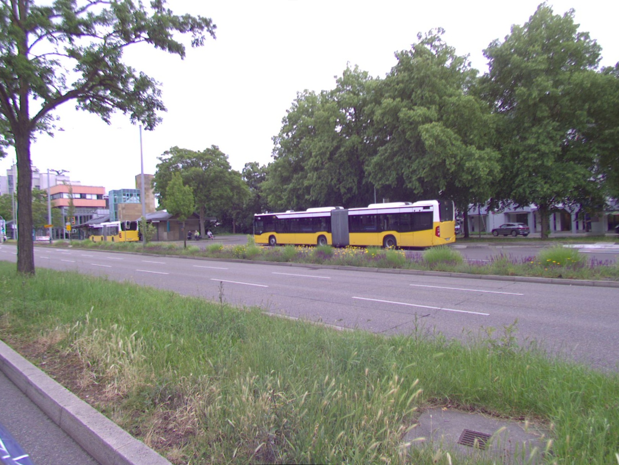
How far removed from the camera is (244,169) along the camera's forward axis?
254 ft

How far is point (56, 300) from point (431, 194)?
25852 mm

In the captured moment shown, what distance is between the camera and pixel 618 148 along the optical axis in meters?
26.5

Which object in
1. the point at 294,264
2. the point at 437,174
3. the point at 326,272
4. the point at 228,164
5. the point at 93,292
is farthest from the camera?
the point at 228,164

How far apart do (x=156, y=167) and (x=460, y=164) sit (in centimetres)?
3879

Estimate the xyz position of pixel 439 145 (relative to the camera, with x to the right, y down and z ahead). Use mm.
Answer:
(8065, -5238, 24355)

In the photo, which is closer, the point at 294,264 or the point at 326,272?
the point at 326,272

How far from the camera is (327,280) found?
12.7 m

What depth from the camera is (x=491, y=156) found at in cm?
2495

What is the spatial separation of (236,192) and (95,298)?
4803 centimetres

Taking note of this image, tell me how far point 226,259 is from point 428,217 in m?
12.6

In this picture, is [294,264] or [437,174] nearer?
[294,264]

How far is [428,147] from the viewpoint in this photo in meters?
23.5

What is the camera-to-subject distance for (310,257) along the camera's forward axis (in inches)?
768

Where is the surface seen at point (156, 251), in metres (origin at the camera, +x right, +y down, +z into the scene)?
(-11.95, 1.43, 29.59)

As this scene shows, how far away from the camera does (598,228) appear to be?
3434 cm

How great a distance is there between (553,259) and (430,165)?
13.9 metres

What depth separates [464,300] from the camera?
8.69 m

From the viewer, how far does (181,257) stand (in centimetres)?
2634

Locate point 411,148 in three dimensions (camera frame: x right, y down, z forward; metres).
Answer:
(7.06, -5.68, 27.10)

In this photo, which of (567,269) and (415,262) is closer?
(567,269)

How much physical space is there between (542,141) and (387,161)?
10.0m

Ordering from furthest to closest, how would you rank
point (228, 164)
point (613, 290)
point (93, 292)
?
point (228, 164) > point (613, 290) > point (93, 292)
